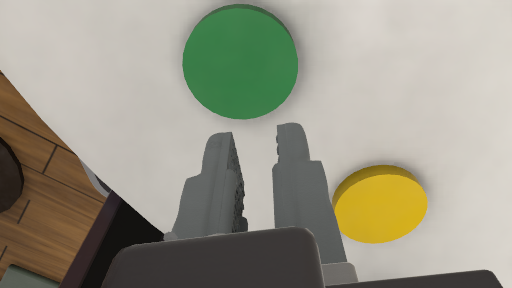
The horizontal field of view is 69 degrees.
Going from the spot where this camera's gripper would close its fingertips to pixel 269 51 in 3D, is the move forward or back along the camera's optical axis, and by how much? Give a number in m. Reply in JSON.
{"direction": "forward", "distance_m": 0.061}

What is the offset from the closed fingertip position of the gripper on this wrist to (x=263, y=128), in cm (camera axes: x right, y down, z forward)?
(0.4, -1.6, 10.2)

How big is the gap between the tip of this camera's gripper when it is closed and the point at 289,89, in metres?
0.085

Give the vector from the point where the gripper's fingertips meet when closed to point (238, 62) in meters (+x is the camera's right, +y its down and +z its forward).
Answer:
(-0.012, -0.054, 0.065)

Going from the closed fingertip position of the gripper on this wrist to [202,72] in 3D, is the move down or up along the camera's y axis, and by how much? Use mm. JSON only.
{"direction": "up", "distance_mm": 49}

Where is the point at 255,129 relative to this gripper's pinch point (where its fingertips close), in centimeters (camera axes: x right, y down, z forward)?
(-0.2, -1.5, 10.3)

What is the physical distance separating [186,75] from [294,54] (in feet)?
0.219

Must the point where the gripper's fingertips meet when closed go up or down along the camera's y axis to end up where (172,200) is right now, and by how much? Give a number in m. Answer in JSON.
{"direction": "down", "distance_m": 0.040}

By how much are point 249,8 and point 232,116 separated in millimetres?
68

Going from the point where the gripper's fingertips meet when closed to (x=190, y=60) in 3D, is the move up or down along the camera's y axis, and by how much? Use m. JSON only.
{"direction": "up", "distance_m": 0.055}

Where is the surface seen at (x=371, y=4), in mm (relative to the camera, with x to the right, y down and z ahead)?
(67, -81, 216)

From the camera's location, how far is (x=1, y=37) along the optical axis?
22.9 centimetres

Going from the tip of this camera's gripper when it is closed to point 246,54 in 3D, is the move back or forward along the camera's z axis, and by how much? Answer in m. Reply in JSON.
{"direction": "forward", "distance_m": 0.062}

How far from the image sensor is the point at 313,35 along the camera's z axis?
0.226 m

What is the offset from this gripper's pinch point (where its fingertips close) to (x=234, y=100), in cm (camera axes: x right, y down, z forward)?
(-1.5, -3.3, 7.8)

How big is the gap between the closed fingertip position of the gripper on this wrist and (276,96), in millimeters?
84

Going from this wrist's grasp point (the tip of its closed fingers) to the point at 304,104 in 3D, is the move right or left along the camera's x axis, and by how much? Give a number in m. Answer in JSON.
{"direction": "right", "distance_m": 0.031}

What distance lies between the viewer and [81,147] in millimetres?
272

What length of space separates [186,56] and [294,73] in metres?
0.066

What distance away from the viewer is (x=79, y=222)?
1.344 meters
